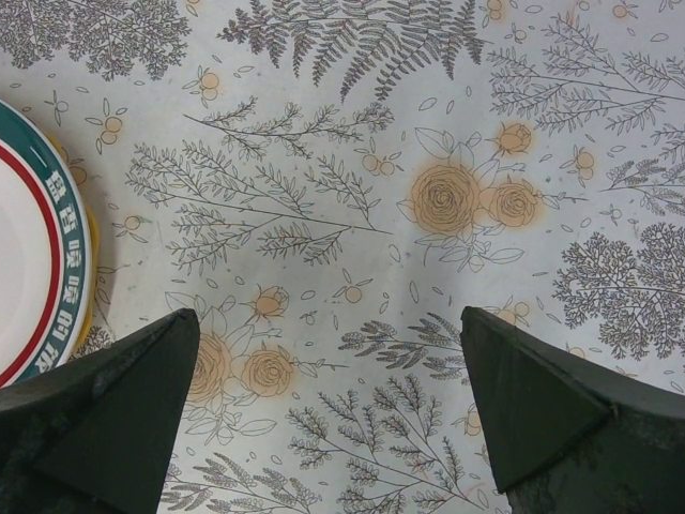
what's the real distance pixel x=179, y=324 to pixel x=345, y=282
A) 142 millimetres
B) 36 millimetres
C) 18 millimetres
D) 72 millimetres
A) 142 millimetres
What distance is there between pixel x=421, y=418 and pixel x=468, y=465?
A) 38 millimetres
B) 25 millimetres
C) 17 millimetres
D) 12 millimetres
A) 38 millimetres
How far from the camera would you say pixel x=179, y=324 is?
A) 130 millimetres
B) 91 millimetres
A) 130 millimetres
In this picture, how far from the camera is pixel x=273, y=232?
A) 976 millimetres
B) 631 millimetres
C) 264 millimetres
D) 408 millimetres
C) 264 millimetres
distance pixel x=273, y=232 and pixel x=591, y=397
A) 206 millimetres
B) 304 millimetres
A) 206 millimetres
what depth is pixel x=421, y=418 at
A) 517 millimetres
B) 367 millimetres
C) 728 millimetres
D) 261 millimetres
D) 261 millimetres
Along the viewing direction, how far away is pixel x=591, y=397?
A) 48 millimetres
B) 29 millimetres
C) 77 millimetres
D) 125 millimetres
C) 77 millimetres
